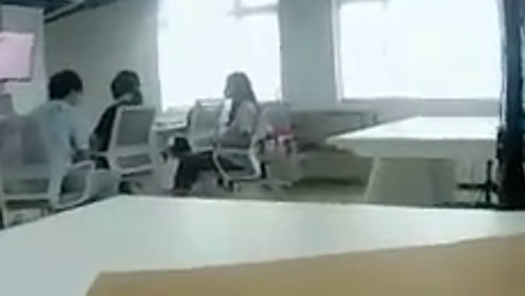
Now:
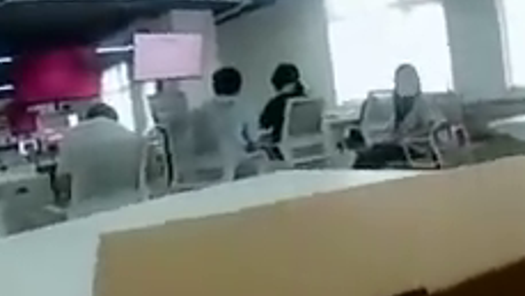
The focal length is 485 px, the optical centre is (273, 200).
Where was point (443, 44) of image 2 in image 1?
[275, 54]
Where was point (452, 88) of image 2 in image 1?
[280, 97]
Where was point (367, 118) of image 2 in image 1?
[194, 126]
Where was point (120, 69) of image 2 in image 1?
out of view
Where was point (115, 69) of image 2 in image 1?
out of view
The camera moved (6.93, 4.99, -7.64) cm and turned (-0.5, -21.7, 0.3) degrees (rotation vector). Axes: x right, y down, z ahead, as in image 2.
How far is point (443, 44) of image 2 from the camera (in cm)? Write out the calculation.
In image 1: (275, 54)
Lens distortion: too large to triangulate
Depth ≈ 472.3 cm
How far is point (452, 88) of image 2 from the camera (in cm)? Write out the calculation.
In image 1: (280, 97)
Lens distortion: too large to triangulate
Depth ≈ 476.1 cm
